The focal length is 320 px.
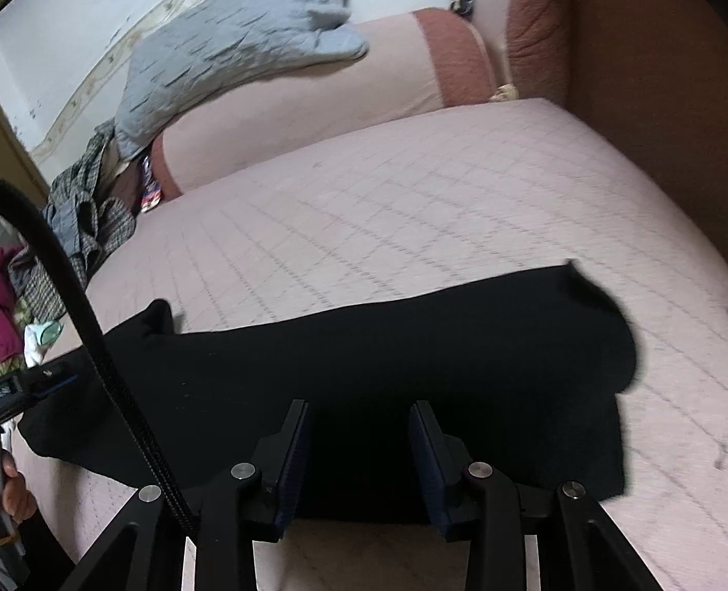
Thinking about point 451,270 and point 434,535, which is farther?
point 451,270

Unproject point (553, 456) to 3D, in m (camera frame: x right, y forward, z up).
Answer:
(0.073, 0.094, -0.059)

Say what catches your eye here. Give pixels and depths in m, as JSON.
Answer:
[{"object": "pants", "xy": [405, 350], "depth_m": 0.138}]

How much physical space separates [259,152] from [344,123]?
18.9cm

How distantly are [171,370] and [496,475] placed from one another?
0.648ft

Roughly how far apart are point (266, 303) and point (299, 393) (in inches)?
4.66

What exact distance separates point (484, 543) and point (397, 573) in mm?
76

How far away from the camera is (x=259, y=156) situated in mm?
596

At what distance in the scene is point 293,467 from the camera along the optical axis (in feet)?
0.26

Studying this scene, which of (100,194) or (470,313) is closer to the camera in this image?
(470,313)

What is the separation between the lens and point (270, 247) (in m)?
0.30

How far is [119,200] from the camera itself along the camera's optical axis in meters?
0.61

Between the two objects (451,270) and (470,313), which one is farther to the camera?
(451,270)

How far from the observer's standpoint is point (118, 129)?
560 millimetres

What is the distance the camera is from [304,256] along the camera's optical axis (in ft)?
0.89

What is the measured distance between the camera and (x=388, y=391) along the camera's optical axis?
0.415 feet

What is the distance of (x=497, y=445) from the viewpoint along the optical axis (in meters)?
0.10

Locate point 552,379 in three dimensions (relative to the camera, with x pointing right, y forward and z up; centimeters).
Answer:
(7.5, 10.8, -3.1)
